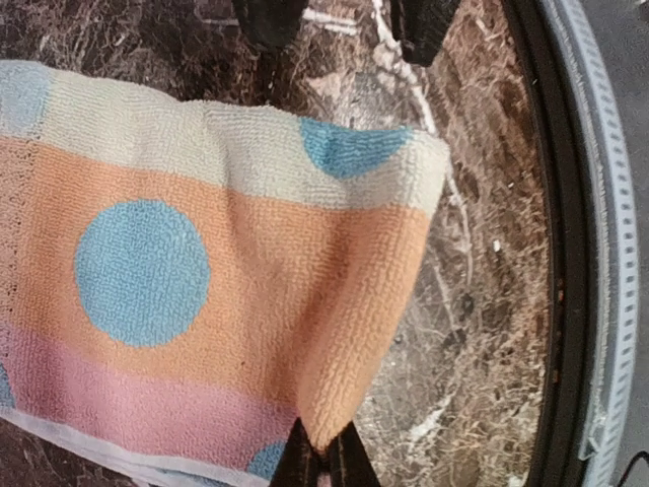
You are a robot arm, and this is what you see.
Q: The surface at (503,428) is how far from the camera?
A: 14.9 centimeters.
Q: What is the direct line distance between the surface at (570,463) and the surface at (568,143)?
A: 21.9 centimeters.
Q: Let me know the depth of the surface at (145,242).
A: 9.3 centimeters.
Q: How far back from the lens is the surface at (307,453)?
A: 7.0 centimeters.
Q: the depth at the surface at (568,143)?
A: 17.5 centimeters.
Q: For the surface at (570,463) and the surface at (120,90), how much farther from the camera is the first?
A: 7.2 centimeters.
